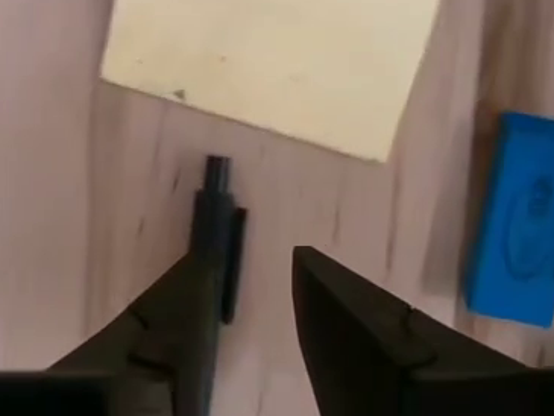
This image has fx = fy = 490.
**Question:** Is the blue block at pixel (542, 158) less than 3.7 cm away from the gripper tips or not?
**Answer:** Nope

